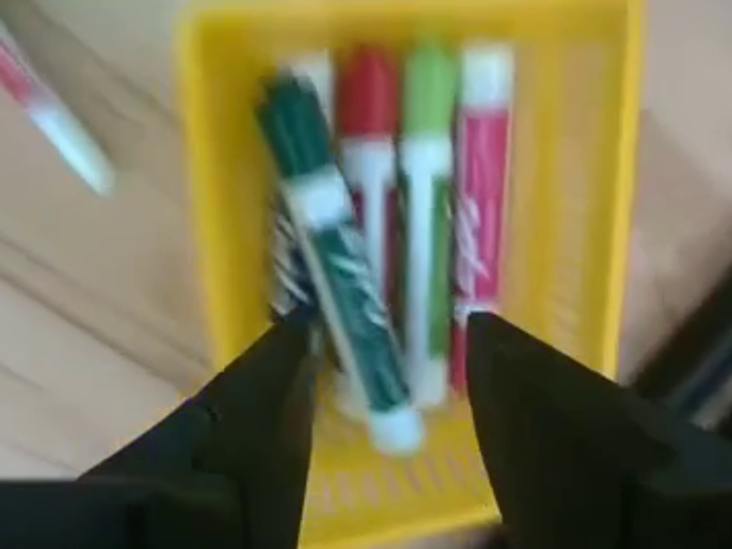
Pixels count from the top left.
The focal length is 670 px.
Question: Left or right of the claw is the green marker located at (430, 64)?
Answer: right

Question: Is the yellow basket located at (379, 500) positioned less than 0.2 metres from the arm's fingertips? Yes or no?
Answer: Yes.

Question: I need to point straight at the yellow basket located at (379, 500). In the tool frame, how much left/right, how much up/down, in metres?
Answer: right by 0.005, down by 0.092

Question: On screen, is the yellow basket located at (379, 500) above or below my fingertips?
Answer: Below.

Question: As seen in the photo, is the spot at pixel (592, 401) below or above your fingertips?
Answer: Below.

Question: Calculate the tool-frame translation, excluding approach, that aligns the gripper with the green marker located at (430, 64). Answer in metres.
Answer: right by 0.019, up by 0.030

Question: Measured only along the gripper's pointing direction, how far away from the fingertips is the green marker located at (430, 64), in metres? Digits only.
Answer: 0.097

